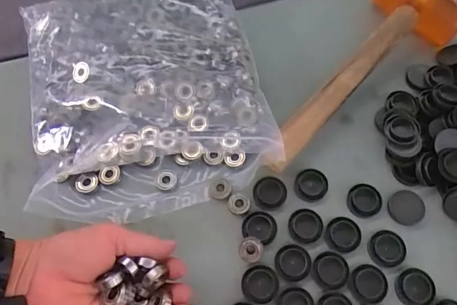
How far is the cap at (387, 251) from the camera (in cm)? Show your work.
Opposite edges: (368, 248), (406, 248)
True span ≈ 3.5 cm
Apparent span = 406 − 368 = 38 px
Focal length ≈ 410 px
Distance = focal length × true span ÷ apparent span = 410 × 3.5 ÷ 38 = 37.8 cm
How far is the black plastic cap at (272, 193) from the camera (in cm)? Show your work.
Opposite edges: (252, 193), (287, 193)
True span ≈ 3.3 cm
Apparent span = 287 − 252 = 35 px
Distance = focal length × true span ÷ apparent span = 410 × 3.3 ÷ 35 = 38.7 cm
